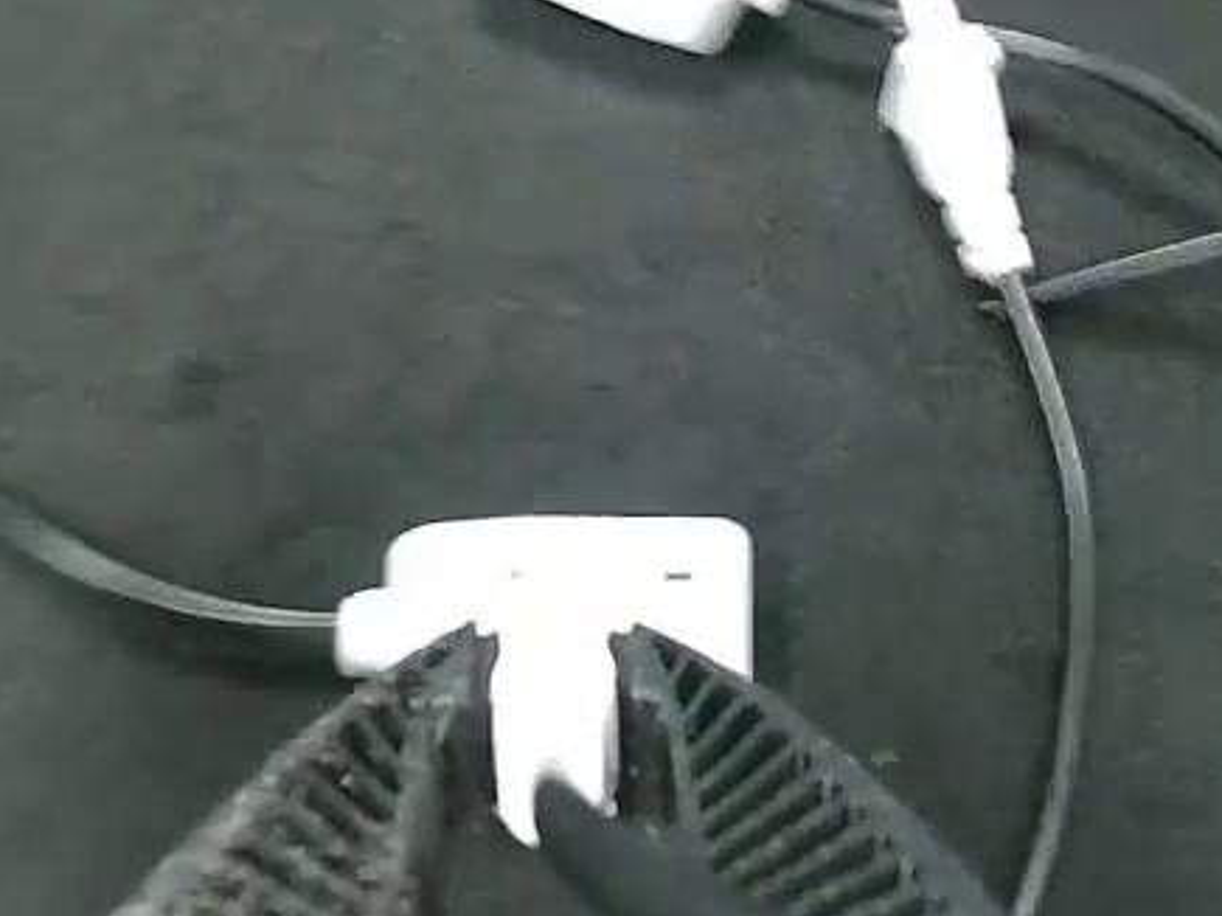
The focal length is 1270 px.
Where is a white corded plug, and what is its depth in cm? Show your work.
Pixel: (939, 91)
Edge pixels: (894, 134), (1003, 118)
Size in pixels = √((1003 - 894)² + (134 - 118)²) = 110 px
Real size ≈ 1.8 cm
Distance from the camera = focal length · real size / size in pixels = 1270 · 1.8 / 110 = 20.8 cm
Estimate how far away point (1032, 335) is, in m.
0.208
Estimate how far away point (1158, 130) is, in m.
0.226
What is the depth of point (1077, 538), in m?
0.200
